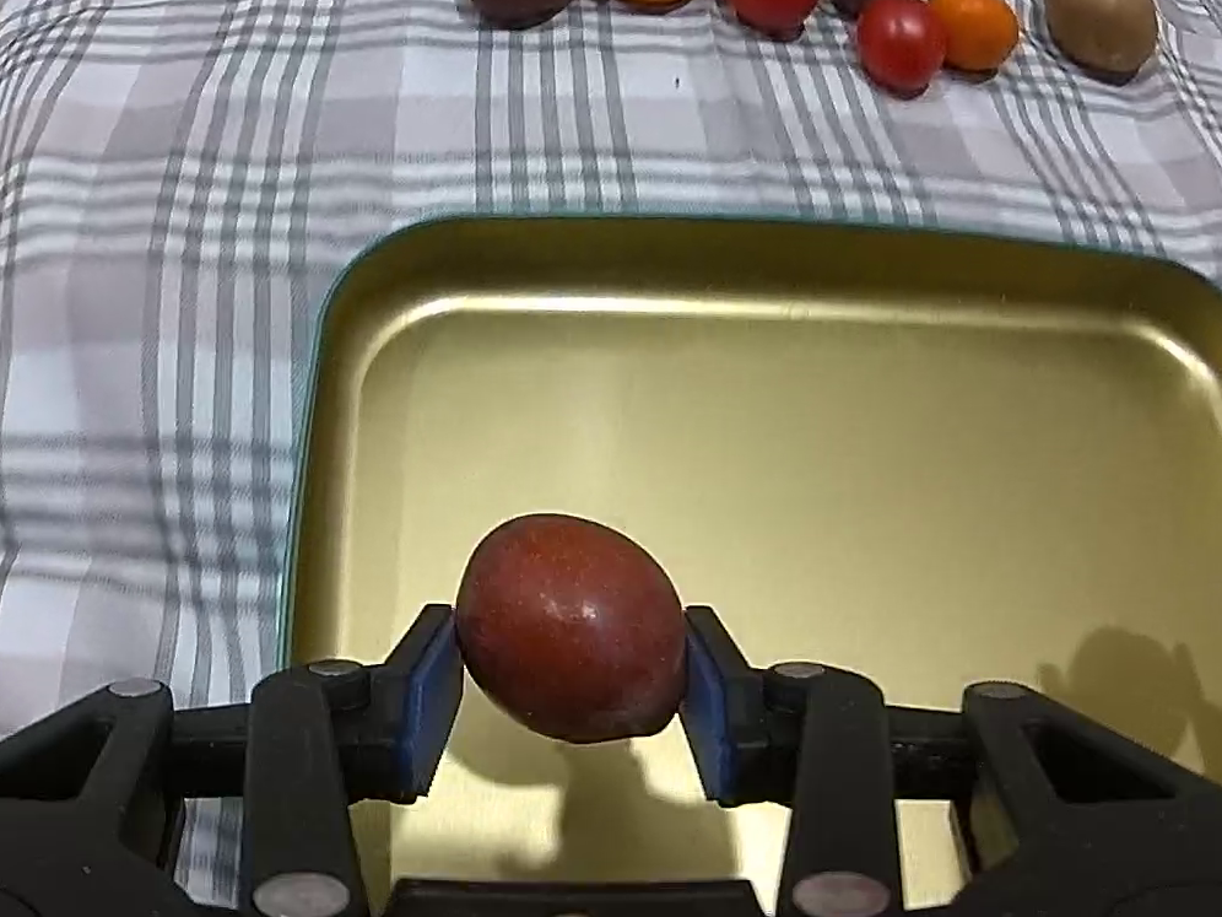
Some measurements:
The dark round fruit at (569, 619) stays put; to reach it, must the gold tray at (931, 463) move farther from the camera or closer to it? Closer.
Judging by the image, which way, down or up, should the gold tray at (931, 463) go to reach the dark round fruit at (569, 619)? Down.
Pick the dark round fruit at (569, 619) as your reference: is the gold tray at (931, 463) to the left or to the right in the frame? Right.
